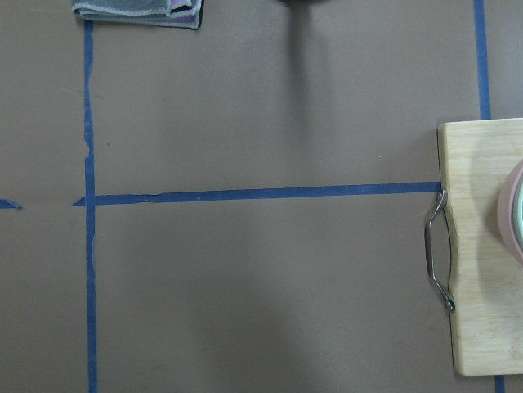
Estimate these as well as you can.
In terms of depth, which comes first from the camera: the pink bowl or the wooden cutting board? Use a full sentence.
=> Depth-wise, of the pink bowl and the wooden cutting board, the nearer is the pink bowl.
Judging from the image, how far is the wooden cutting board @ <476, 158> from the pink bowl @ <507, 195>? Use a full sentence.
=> The real-world distance between the wooden cutting board @ <476, 158> and the pink bowl @ <507, 195> is approximately 6.0 cm.
